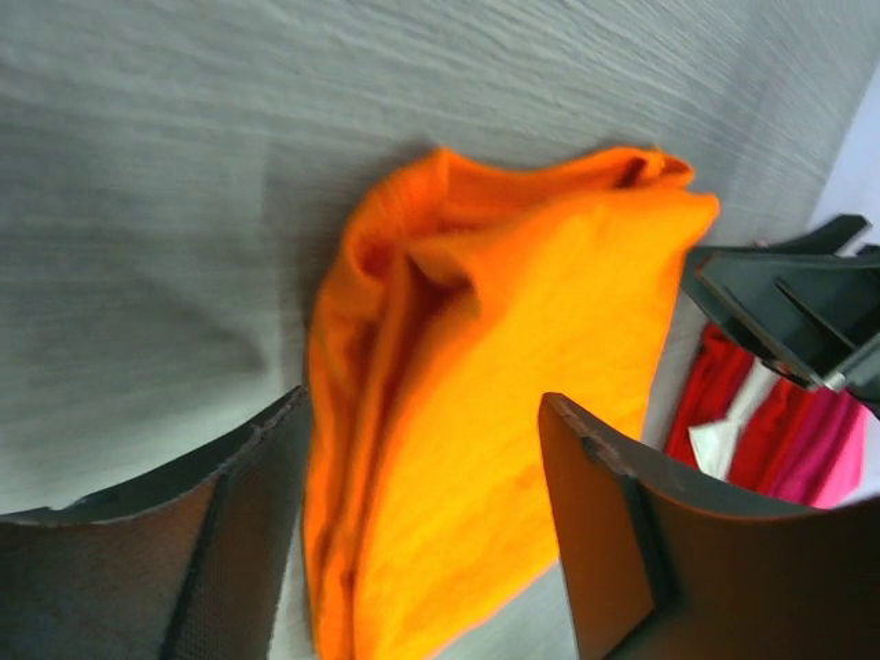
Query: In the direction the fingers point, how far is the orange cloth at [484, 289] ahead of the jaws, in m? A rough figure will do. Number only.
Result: 0.03
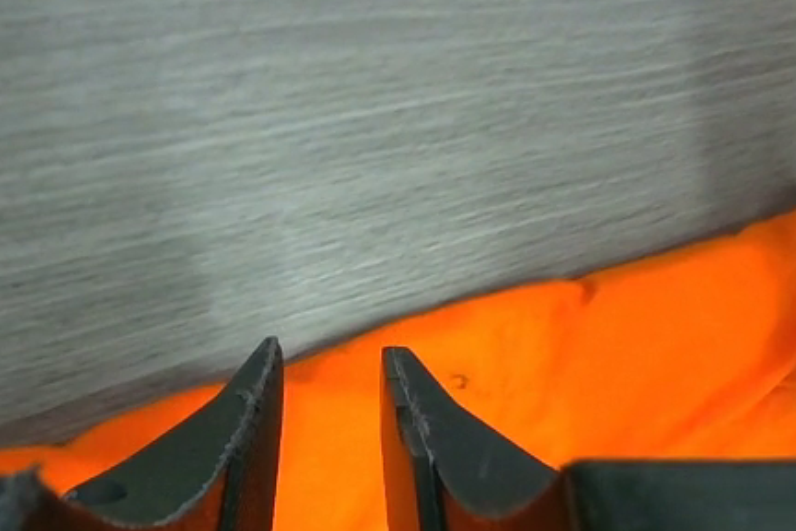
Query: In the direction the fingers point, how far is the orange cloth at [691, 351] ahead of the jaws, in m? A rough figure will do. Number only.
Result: 0.06
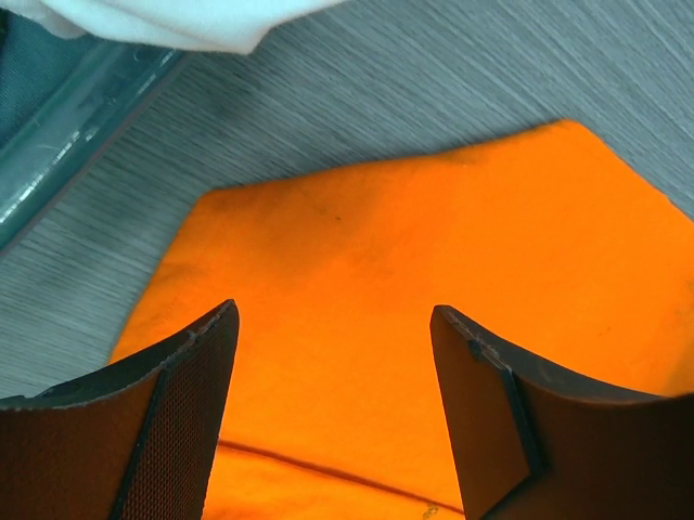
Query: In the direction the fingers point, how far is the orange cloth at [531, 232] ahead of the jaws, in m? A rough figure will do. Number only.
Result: 0.07
